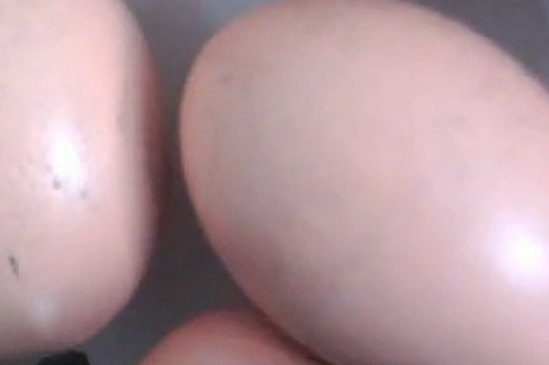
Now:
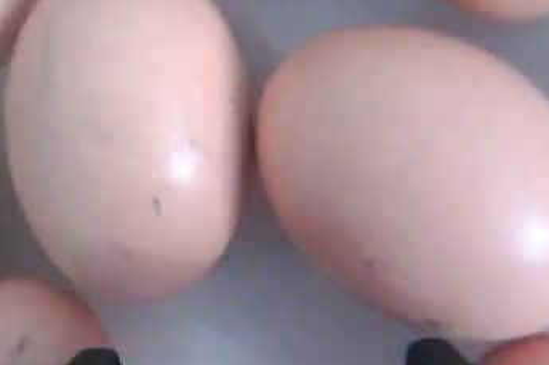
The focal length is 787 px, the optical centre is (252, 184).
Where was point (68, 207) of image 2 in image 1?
out of view
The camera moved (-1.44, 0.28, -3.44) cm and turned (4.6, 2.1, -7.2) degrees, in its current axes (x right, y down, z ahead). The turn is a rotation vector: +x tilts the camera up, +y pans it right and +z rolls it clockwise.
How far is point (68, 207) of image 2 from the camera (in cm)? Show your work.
In image 1: out of view, so can't triangulate
Estimated depth ≈ 12.2 cm
